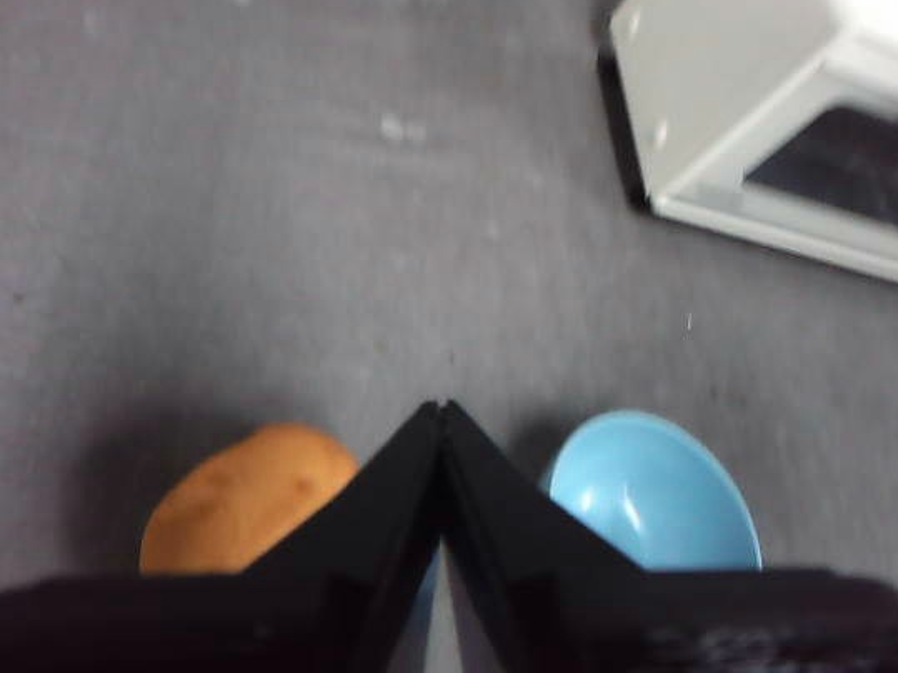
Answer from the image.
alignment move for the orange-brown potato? Shift it 7.2 cm left and 10.8 cm down.
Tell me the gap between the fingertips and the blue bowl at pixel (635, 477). 32.4 cm in a straight line.
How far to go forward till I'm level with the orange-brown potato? The orange-brown potato is 13.5 cm ahead.
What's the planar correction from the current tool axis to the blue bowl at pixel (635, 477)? Move 10.7 cm right and 18.0 cm down.
